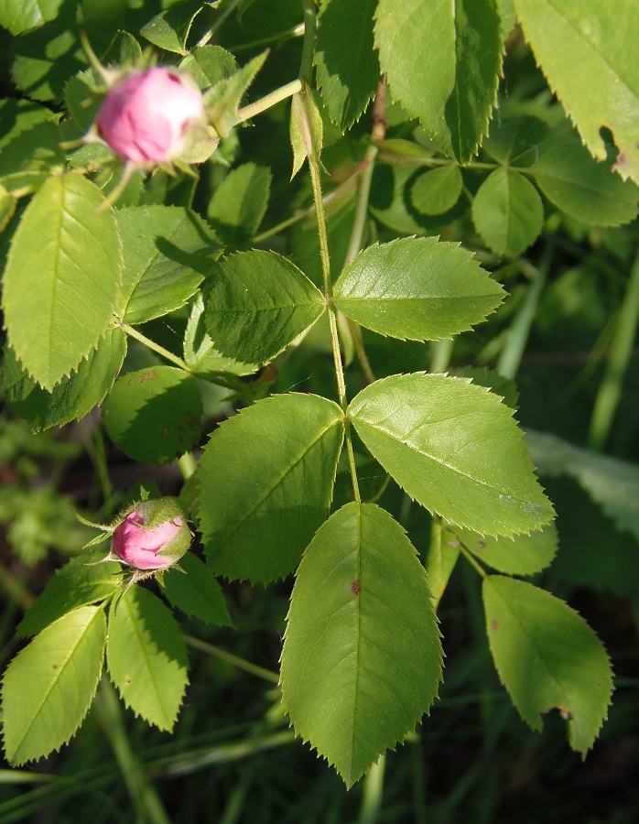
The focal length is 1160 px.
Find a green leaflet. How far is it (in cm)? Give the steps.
Pixel: (361, 640)
Opposite edges: (350, 786), (366, 505)
Apparent span = sqrt((366 - 350)^2 + (786 - 505)^2) = 281 px
Actual span: about 4.4 cm
Distance from the camera = focal length * actual span / apparent span = 1160 * 4.4 / 281 = 18.2 cm
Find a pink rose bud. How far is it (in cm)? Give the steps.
Pixel: (151, 115)
Opposite edges: (102, 137), (200, 93)
Apparent span = sqrt((200 - 102)^2 + (137 - 93)^2) = 107 px
Actual span: about 1.4 cm
Distance from the camera = focal length * actual span / apparent span = 1160 * 1.4 / 107 = 15.2 cm
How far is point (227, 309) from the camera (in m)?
0.190
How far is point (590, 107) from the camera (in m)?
0.178
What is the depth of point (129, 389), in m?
0.205
